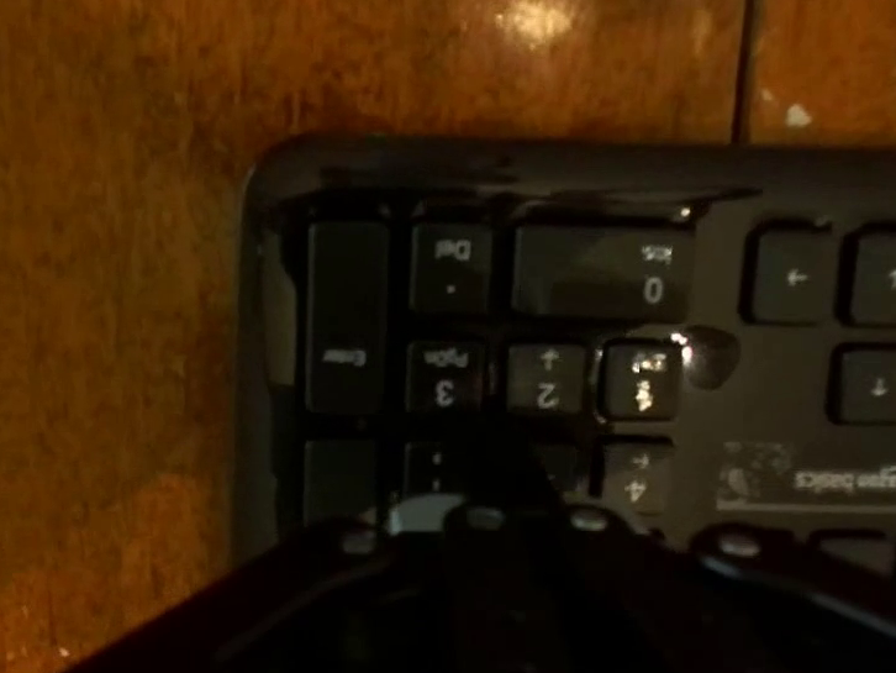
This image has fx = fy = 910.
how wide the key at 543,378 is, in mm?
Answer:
15 millimetres
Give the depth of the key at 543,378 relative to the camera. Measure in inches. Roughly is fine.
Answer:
7 inches
